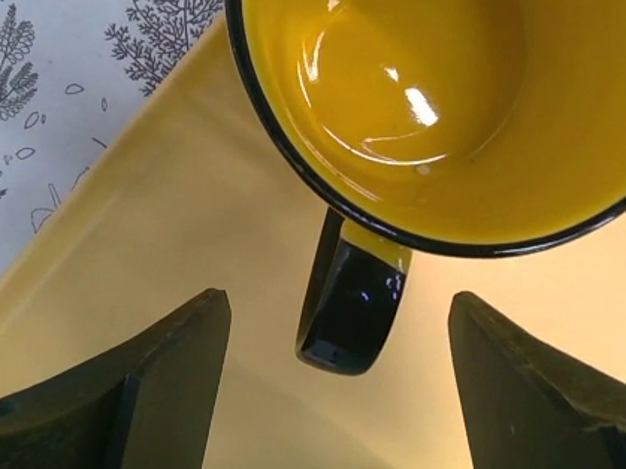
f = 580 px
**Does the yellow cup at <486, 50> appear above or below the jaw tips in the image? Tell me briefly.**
The yellow cup at <486, 50> appears above the jaw tips in the image.

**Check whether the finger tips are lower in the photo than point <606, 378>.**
No.

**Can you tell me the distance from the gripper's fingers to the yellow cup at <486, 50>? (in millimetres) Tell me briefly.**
Estimated at 87 mm.

